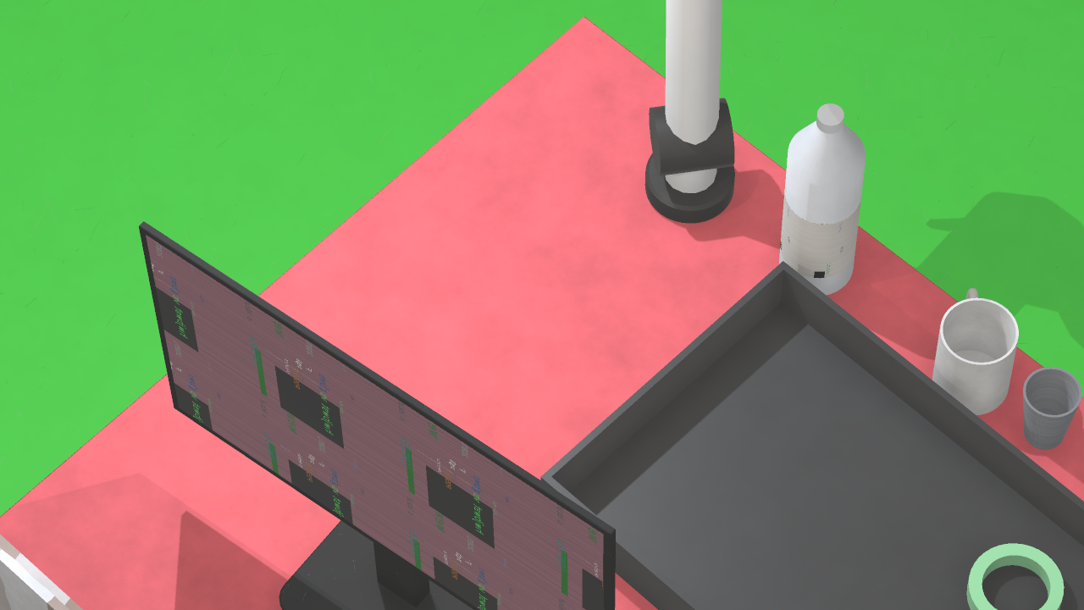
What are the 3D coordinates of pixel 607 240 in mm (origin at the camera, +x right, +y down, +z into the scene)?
(78, -77, 4346)

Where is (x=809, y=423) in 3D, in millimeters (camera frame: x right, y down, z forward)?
(308, 136, 4207)

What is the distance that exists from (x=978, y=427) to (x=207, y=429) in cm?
86.6

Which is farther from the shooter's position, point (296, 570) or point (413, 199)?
point (413, 199)

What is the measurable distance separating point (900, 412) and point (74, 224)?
1633mm

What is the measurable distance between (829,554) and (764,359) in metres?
0.264

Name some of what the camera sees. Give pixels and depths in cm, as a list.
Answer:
- cup (1049,406): 419.3 cm
- mug (976,352): 425.3 cm

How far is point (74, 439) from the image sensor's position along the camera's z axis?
519.9 cm

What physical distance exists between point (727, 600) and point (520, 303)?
18.02 inches

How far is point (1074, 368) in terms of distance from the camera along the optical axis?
5.240 metres

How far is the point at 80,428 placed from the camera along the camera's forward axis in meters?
5.208

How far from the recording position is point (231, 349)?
3846 millimetres

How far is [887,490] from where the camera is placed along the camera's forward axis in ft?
13.646

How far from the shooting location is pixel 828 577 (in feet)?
13.458

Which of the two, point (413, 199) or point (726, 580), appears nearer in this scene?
point (726, 580)

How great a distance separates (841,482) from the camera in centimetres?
416.6

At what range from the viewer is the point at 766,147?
5448 mm
